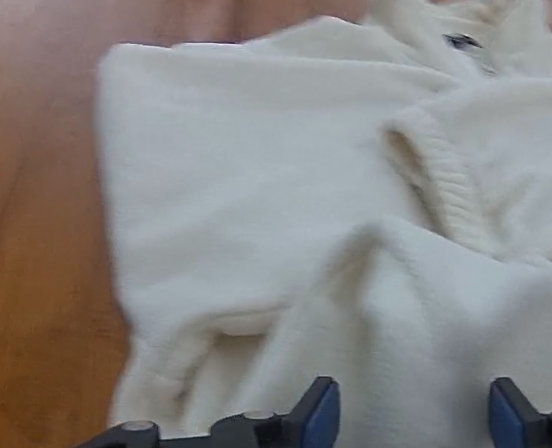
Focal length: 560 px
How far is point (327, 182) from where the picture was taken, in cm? about 27.3 cm
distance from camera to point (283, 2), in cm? about 48.9 cm
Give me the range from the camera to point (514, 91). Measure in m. about 0.309 m
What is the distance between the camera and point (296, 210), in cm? about 25.9 cm
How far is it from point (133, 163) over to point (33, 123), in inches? about 4.9 in
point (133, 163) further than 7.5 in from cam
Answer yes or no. yes
